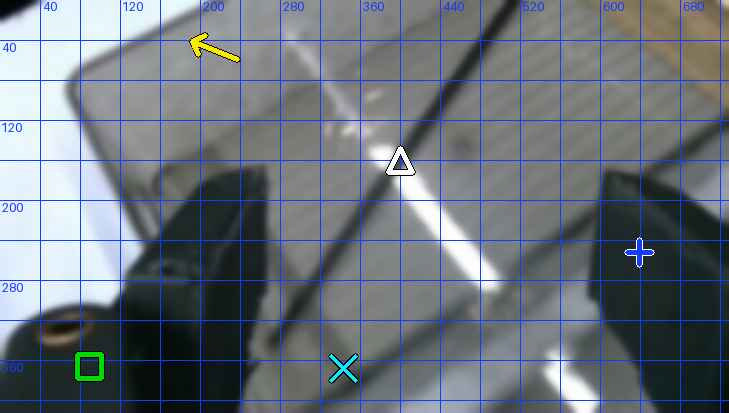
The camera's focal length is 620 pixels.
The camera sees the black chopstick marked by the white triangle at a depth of 283mm.
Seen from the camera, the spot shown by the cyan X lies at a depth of 245mm.
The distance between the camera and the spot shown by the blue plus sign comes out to 89mm.
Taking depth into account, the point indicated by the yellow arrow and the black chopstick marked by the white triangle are 104mm apart.
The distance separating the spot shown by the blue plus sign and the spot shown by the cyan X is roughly 172mm.
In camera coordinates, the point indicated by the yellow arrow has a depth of 247mm.
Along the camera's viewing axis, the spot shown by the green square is 62mm out.
